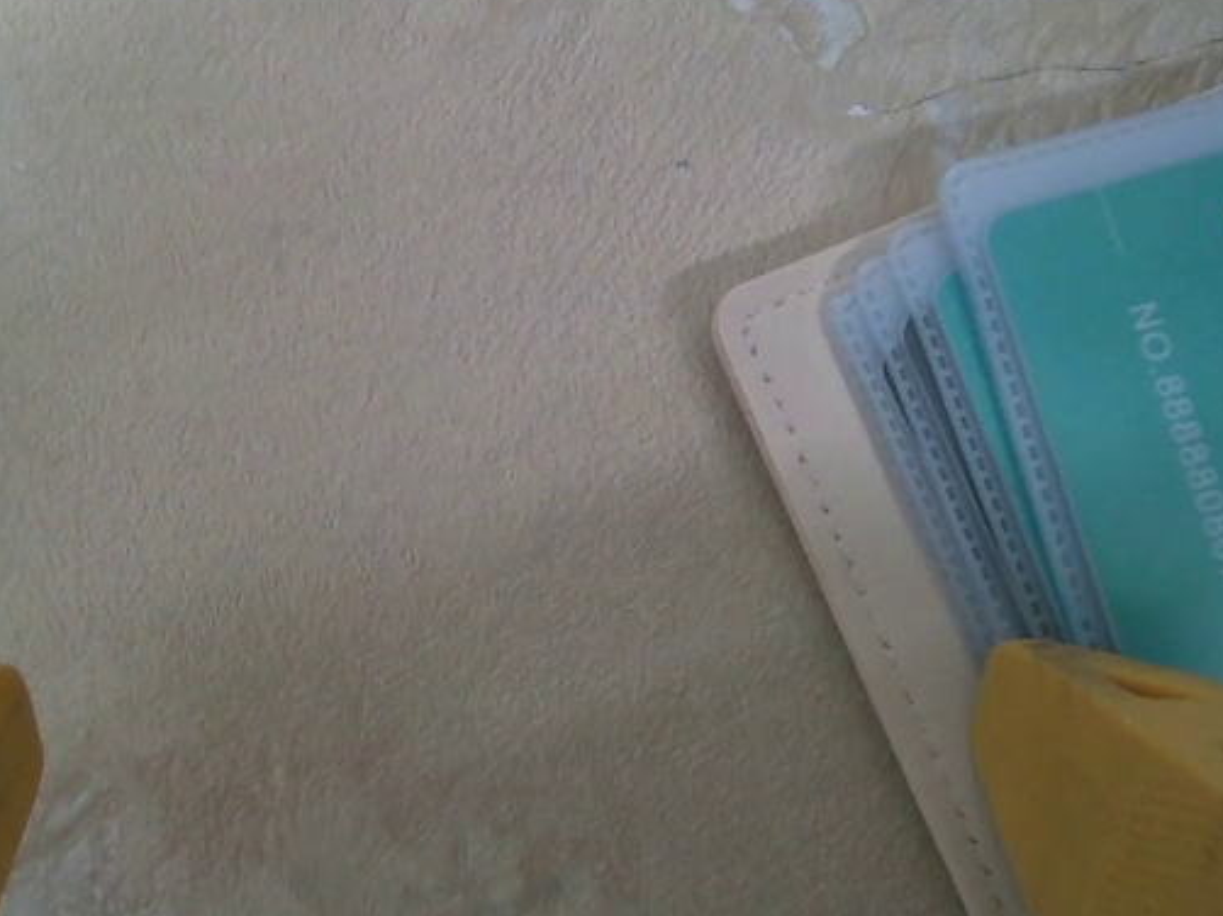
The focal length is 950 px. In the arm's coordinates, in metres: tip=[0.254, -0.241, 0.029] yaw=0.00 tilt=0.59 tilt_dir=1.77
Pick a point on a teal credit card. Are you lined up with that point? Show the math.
Teal credit card: pixel (1134, 281)
Where the gripper would land: (511, 664)
Error right in the image ~ 0.062 m
Error up in the image ~ 0.041 m
Image right, in the arm's axes = (cos(yaw), sin(yaw)) = (cos(0.00), sin(0.00)) = (1.000, 0.000)
Image up, in the arm's axes = (-sin(yaw), cos(yaw)) = (0.000, 1.000)
Move = error right * image right + error up * image up = 0.062 * (1.000, 0.000) + 0.041 * (0.000, 1.000) = (0.062, 0.041) m
New position = tip + move = (0.254, -0.241) + (0.062, 0.041) = (0.316, -0.200) m
Distance to move = sqrt(0.062**2 + 0.041**2) = 0.074 m
Lined up (within 0.02 m)? 0.074 >= 0.02, so no
